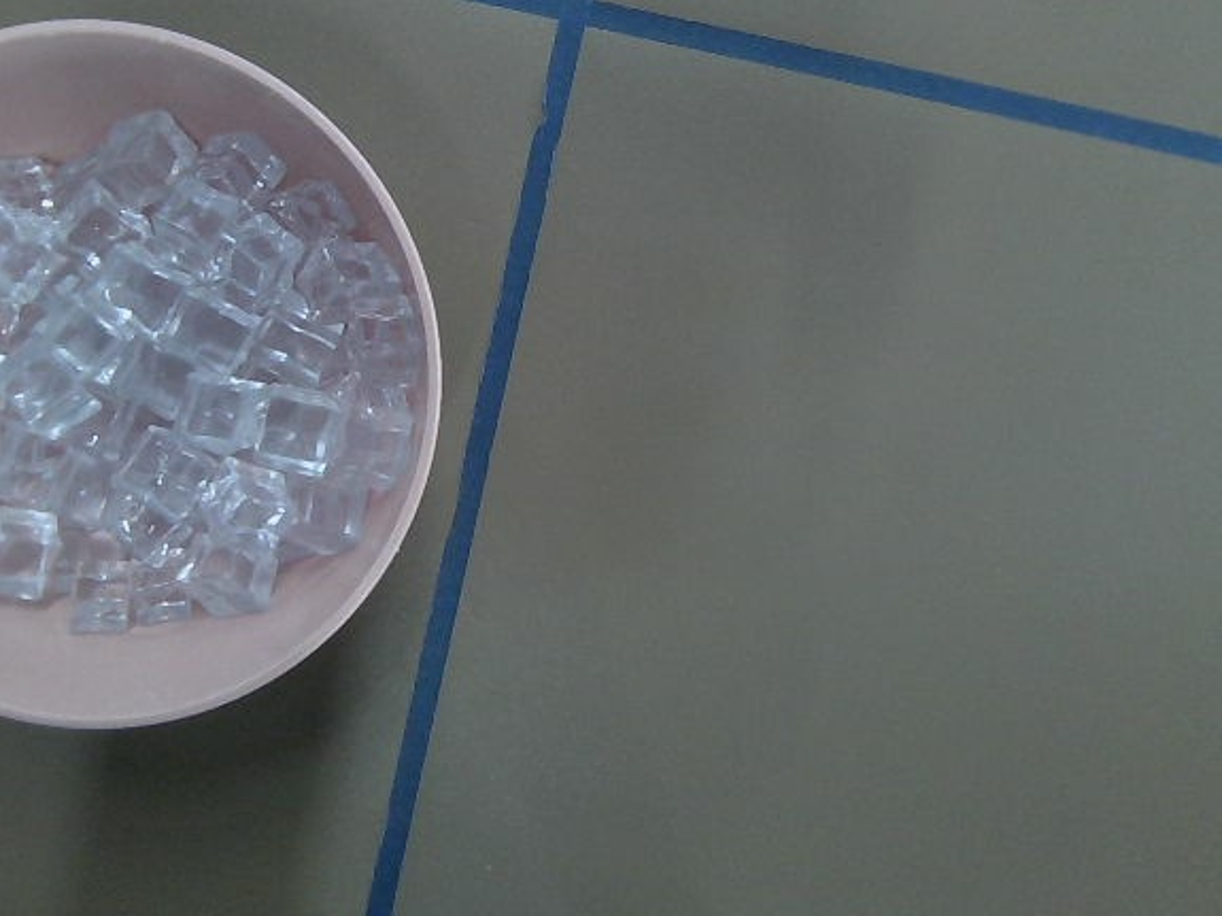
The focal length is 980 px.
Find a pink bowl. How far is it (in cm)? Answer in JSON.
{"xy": [39, 88], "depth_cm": 30.1}
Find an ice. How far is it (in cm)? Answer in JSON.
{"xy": [20, 543], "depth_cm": 33.1}
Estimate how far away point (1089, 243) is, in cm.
37.4
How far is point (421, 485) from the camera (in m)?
0.28
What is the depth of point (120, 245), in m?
0.32
